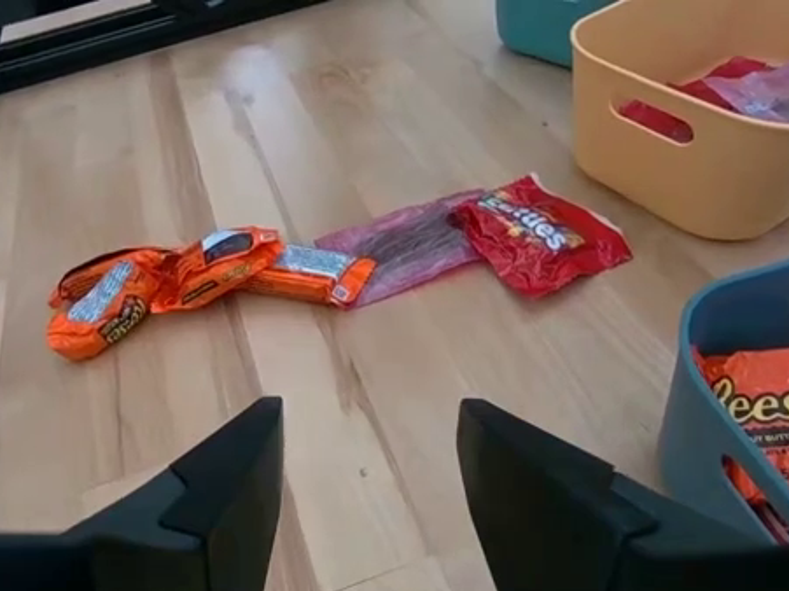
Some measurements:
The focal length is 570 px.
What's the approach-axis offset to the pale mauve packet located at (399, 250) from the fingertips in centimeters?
Estimated 22.4 centimeters.
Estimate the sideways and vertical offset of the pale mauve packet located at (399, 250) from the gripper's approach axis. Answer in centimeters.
Go 3.4 centimeters right and 2.3 centimeters down.
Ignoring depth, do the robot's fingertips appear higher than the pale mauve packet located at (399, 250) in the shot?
No.
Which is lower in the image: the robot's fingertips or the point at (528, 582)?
In the image, the point at (528, 582) appears lower than the robot's fingertips.
